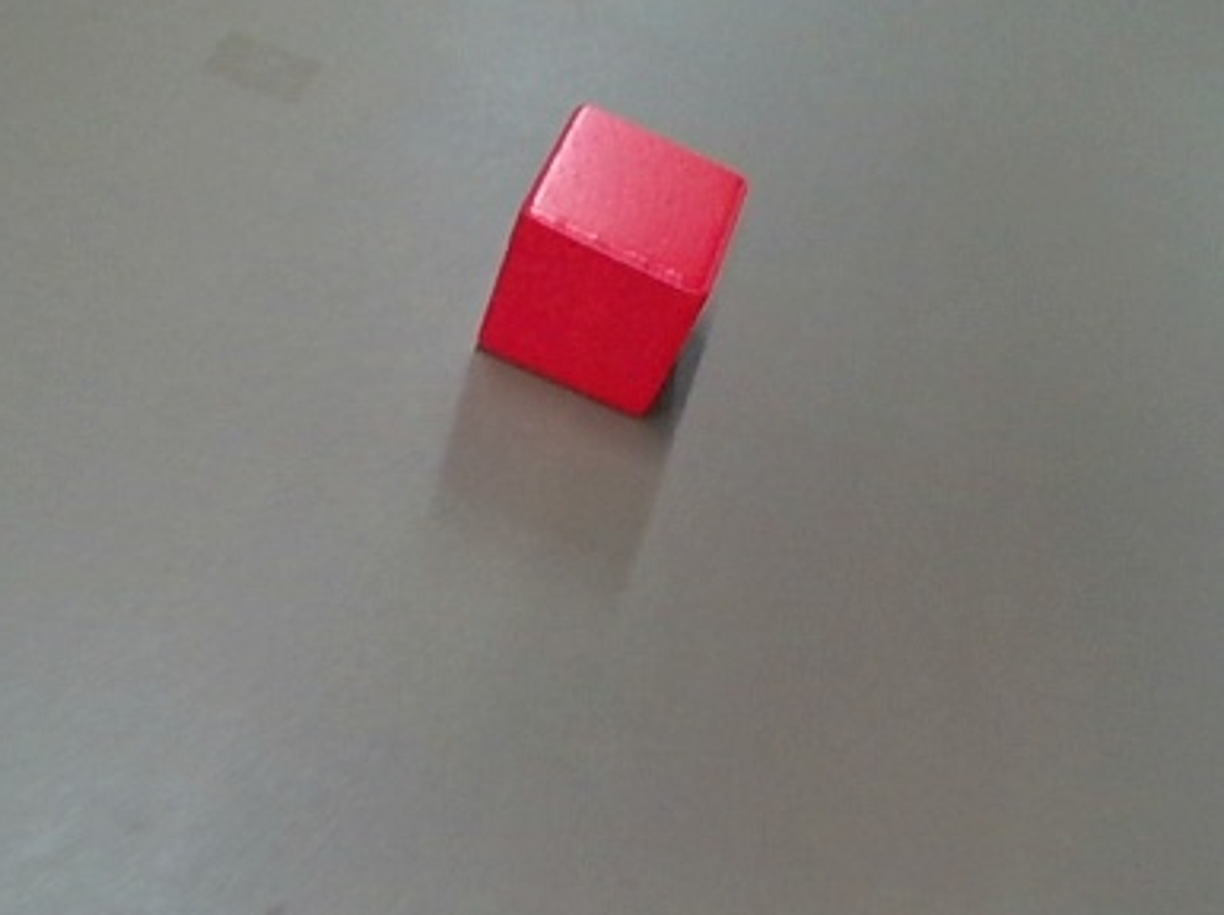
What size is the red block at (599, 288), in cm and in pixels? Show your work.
True span ~ 6.5 cm
Opposite edges: (559, 379), (665, 141)
Span in pixels = sqrt((665 - 559)**2 + (379 - 141)**2) = 261 px
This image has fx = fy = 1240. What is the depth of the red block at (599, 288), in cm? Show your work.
Depth = focal length * true span / span in pixels = 1240 * 6.5 / 261 = 30.9 cm
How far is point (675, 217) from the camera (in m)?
0.302
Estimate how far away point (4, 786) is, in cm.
23.3
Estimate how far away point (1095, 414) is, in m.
0.379
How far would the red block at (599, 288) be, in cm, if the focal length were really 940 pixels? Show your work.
Depth = focal length * true span / span in pixels = 940 * 6.5 / 261 = 23.4 cm
